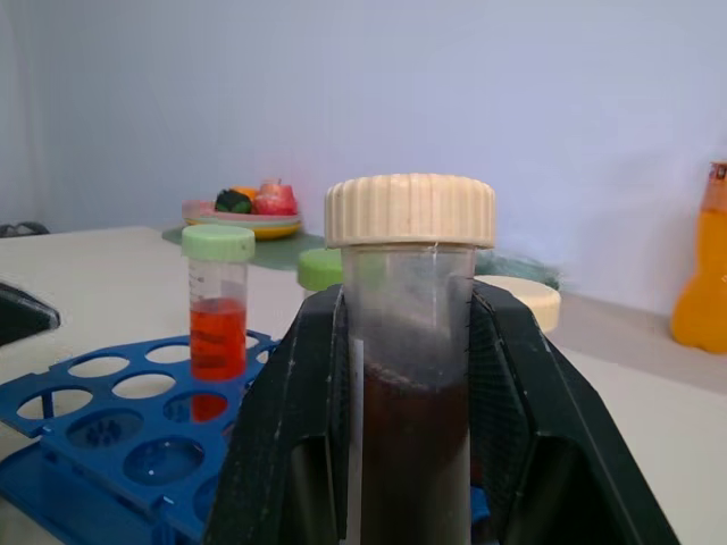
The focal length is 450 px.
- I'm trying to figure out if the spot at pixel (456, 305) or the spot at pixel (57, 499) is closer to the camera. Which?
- The spot at pixel (456, 305).
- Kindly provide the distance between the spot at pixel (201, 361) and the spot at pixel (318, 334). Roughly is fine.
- Approximately 163 mm.
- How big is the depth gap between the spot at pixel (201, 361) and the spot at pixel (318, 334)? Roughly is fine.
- Approximately 143 mm.
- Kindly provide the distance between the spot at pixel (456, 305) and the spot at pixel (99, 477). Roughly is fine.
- Approximately 145 mm.
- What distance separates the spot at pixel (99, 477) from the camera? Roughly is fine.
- Approximately 153 mm.
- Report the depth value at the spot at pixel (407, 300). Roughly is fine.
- Approximately 78 mm.
